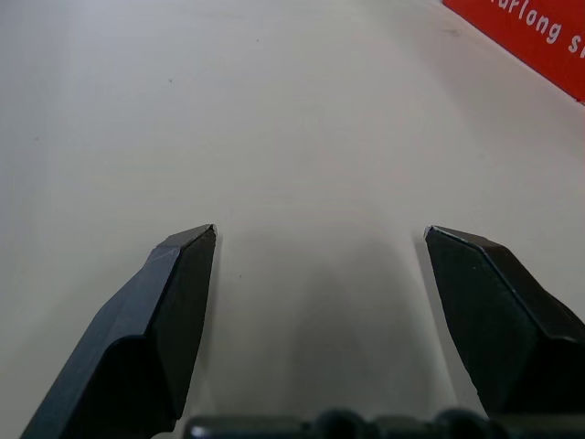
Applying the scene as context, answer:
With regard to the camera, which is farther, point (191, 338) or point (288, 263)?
point (288, 263)

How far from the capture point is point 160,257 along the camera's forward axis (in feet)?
0.240

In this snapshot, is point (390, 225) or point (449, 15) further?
point (449, 15)

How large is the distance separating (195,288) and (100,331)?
2.2 centimetres

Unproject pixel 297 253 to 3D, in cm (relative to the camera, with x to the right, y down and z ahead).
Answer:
(0.1, 0.9, 10.8)

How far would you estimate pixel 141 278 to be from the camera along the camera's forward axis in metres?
0.069

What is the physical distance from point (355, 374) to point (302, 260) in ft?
0.113

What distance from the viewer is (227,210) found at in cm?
11.5

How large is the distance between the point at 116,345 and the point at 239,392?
0.123 feet

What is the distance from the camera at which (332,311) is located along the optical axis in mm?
98

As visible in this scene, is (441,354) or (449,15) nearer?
(441,354)

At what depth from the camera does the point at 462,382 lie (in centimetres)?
8.9

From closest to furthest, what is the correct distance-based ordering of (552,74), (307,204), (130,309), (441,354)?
(130,309)
(441,354)
(307,204)
(552,74)

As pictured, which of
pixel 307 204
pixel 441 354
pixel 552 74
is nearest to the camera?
pixel 441 354

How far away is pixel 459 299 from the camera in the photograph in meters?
0.081

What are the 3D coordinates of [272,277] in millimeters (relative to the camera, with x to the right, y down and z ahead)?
(-6, 16, 103)

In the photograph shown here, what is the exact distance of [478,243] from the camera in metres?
0.079

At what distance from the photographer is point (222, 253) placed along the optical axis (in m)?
0.106

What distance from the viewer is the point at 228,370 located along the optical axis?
0.088 meters

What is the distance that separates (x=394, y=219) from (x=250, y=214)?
0.046 meters

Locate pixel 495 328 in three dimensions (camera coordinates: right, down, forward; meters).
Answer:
(0.039, 0.021, 0.069)

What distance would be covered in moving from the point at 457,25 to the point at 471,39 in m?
0.018

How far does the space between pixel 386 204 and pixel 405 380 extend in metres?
0.055
